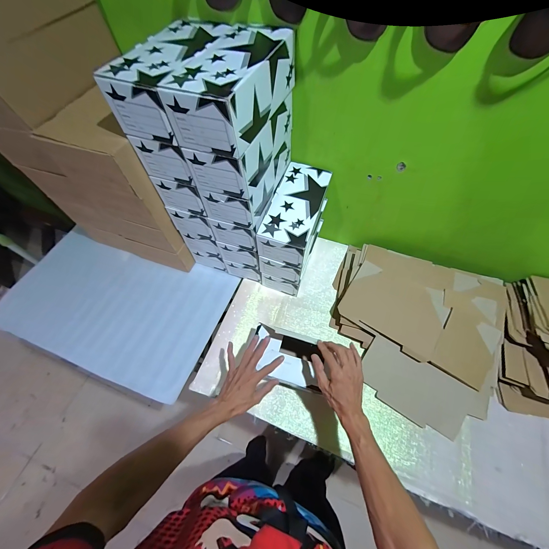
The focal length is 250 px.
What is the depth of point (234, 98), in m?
0.400
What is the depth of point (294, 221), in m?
0.617
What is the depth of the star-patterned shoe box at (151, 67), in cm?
46.7
